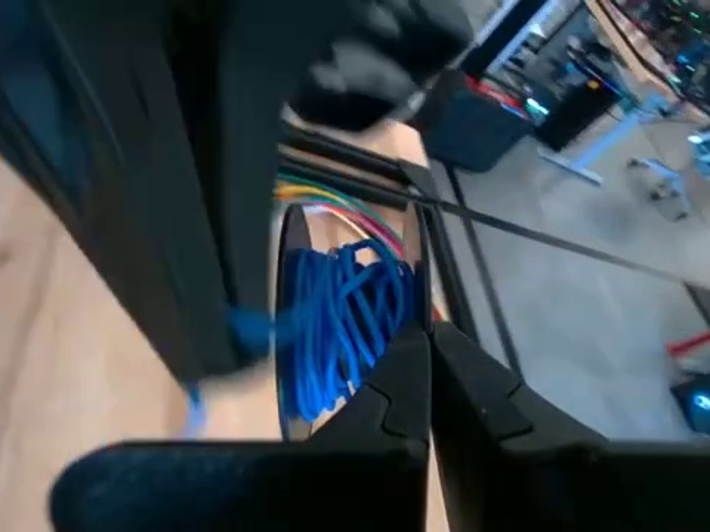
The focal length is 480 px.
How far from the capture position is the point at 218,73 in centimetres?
7.4

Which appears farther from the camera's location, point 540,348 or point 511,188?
point 511,188

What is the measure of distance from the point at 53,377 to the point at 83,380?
0.058 ft

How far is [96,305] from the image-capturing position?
37.5 cm

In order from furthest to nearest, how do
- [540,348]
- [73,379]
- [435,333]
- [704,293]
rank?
[704,293] > [540,348] > [73,379] > [435,333]

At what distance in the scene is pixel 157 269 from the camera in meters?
0.083

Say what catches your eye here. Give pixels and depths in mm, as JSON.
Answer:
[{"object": "loose coil", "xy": [340, 325], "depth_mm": 119}]

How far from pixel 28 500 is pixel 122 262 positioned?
0.295 meters

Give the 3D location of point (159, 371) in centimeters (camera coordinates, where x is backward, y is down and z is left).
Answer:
(-37.2, 8.1, 14.9)

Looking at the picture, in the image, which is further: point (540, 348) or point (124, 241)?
point (540, 348)

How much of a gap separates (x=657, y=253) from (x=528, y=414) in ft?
12.424

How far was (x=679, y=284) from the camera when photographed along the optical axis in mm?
3105

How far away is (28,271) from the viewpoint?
36.4 centimetres

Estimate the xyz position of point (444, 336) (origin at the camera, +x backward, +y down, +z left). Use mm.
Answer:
(-92, 14, -18)

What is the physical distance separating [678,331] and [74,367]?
3215 mm

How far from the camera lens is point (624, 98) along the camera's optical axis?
9.517ft

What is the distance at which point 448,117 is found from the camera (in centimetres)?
212.6

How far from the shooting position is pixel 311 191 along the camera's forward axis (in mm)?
548
